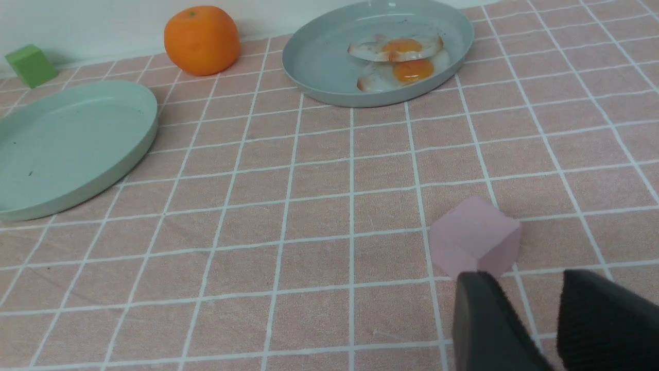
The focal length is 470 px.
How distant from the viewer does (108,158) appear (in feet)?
1.38

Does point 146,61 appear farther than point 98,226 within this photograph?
Yes

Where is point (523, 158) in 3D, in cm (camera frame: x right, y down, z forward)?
(13.2, -2.5, 33.6)

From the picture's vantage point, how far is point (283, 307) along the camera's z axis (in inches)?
11.09

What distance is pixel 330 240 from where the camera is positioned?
31.3cm

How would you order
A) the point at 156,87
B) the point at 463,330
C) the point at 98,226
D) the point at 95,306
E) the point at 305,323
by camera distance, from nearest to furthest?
the point at 463,330 → the point at 305,323 → the point at 95,306 → the point at 98,226 → the point at 156,87

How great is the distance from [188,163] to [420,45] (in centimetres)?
23.8

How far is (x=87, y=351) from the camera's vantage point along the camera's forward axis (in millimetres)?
282

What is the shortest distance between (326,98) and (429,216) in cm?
16.4

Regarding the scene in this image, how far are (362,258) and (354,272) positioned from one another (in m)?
0.01

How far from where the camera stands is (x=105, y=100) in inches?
19.33

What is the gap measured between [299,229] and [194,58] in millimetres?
259

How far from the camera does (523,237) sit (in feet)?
0.94

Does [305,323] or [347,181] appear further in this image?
[347,181]

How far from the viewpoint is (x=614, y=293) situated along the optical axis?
0.09 m

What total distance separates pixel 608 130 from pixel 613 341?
30.6cm

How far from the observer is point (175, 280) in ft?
1.02

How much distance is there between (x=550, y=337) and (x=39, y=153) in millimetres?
458

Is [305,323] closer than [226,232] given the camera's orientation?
Yes

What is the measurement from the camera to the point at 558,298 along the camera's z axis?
0.26 meters

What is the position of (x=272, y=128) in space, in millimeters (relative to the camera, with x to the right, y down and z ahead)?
(-60, -59, 418)

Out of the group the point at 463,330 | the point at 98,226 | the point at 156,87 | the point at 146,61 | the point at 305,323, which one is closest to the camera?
the point at 463,330

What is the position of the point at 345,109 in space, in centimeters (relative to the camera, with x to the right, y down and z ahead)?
(0.5, -7.6, 41.9)
